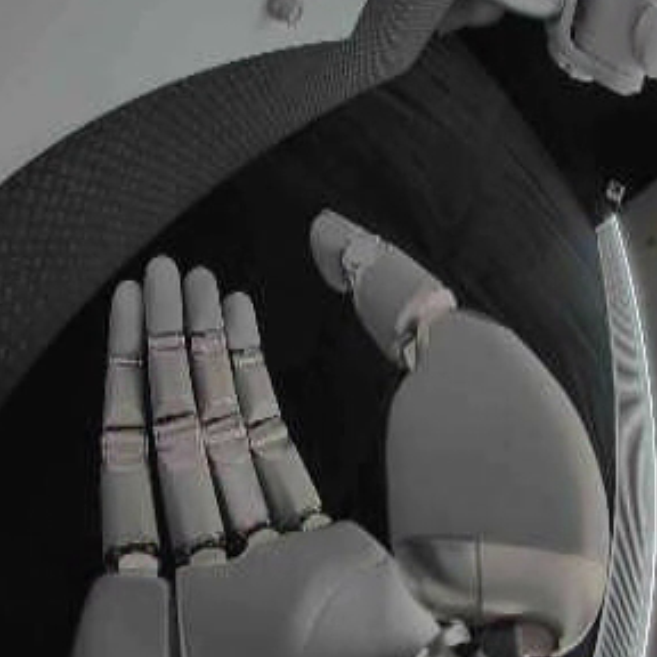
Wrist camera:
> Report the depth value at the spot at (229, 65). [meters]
0.185
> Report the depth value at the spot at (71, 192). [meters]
0.133
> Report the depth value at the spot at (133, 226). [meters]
0.209
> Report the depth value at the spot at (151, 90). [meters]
0.141
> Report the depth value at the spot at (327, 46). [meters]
0.281
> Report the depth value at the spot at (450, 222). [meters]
1.138
